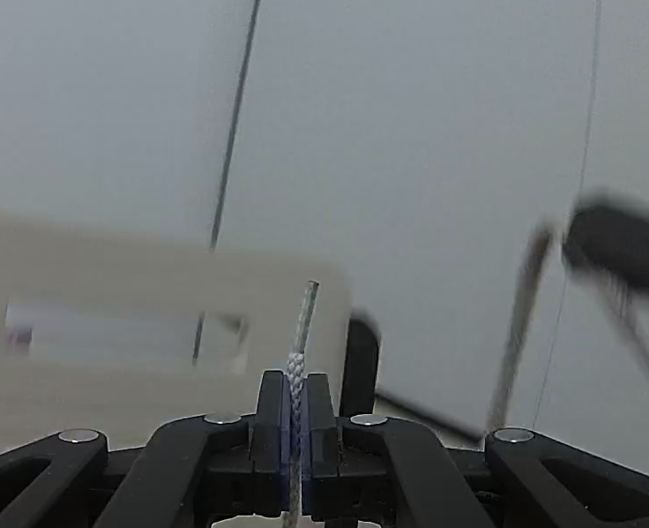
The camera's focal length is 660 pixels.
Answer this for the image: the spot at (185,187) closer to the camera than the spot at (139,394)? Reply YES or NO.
NO

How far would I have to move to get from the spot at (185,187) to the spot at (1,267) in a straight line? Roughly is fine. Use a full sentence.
The 3D distance between the spot at (185,187) and the spot at (1,267) comes to 82 centimetres.

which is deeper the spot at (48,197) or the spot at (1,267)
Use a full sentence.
Of the pair the spot at (48,197) and the spot at (1,267), the one farther out is the spot at (48,197).

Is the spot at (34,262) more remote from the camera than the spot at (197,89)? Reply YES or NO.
NO

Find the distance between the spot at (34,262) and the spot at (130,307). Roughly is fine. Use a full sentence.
The segment joining the spot at (34,262) and the spot at (130,307) has a length of 7 centimetres.

